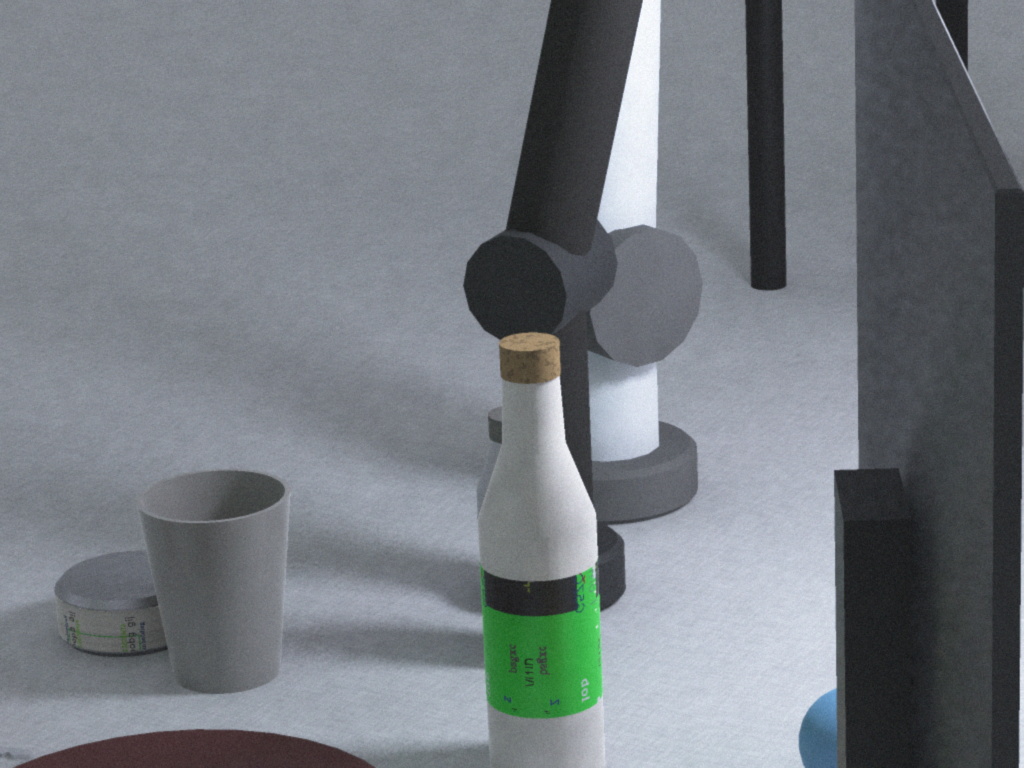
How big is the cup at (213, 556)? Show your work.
Actual size ≈ 12.8 cm
Endpoints: (213, 469), (213, 693)
Apparent size = 693 - 469 = 224 px
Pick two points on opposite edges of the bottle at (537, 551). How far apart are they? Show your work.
Actual size ≈ 5.9 cm
Endpoints: (479, 553), (596, 549)
Apparent size = √((596 - 479)² + (553 - 549)²) = 117 px
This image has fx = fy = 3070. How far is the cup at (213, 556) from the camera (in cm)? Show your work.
Distance = focal length · actual size / apparent size = 3070 · 12.8 / 224 = 175.4 cm
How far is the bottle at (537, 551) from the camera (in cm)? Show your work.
Distance = focal length · actual size / apparent size = 3070 · 5.9 / 117 = 154.8 cm
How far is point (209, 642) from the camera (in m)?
1.685
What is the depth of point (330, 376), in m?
2.227
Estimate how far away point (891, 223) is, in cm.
120.6
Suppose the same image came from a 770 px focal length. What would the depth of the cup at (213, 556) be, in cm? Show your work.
Distance = focal length · actual size / apparent size = 770 · 12.8 / 224 = 44.0 cm
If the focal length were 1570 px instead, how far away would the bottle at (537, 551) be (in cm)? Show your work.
Distance = focal length · actual size / apparent size = 1570 · 5.9 / 117 = 79.2 cm
